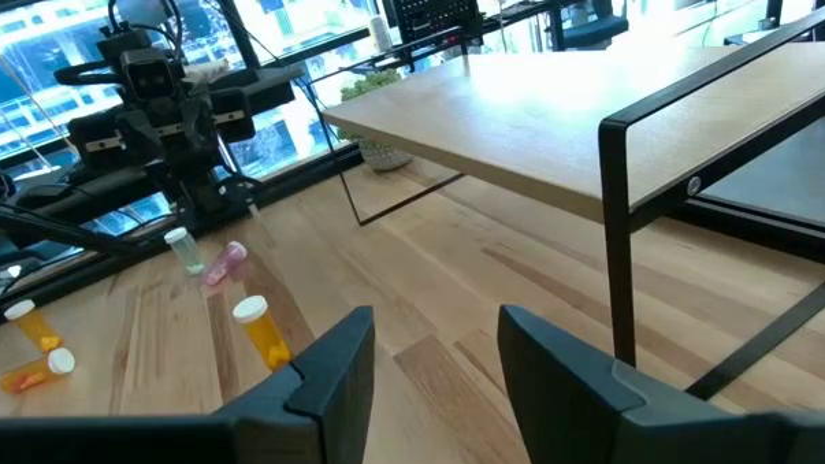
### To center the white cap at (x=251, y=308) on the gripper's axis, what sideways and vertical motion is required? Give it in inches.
left: 5.1 inches and down: 4.4 inches

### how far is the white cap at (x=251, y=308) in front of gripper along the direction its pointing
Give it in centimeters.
21.1 centimeters

